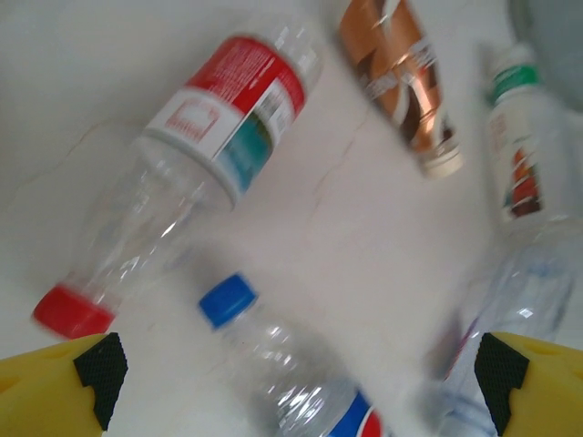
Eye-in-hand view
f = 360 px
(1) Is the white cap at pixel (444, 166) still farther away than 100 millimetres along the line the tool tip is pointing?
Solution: Yes.
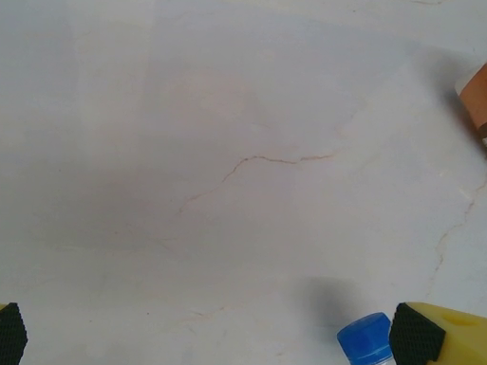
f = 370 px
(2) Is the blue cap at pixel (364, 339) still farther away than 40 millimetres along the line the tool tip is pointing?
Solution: Yes.
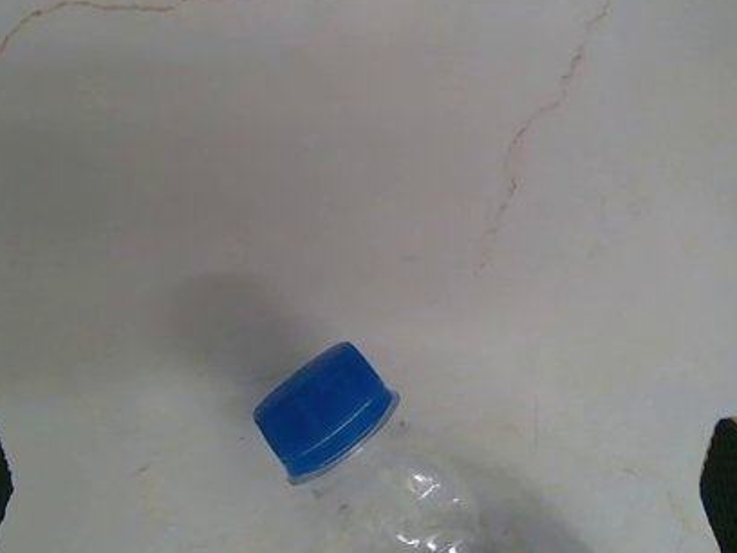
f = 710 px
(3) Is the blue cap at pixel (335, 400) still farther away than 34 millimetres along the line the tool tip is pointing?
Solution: Yes.
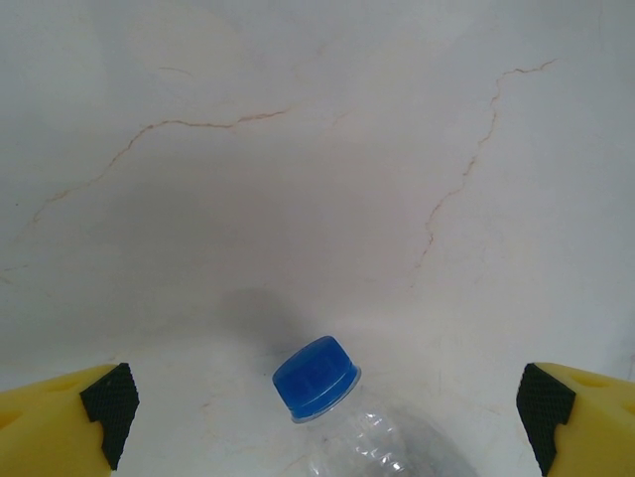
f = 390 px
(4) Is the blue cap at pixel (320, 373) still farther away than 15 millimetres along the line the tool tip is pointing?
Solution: Yes.
